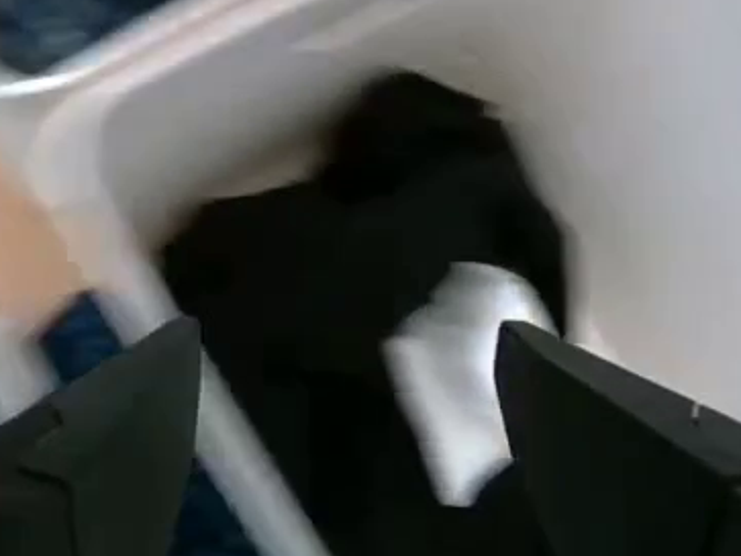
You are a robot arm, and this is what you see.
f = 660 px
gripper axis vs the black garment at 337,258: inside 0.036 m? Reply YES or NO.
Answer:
NO.
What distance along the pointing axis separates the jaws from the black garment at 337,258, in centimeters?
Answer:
19.5 cm.
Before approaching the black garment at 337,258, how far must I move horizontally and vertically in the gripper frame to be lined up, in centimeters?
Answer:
Right 0.8 cm, then down 6.3 cm.
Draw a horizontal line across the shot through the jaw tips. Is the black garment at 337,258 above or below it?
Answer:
Above.
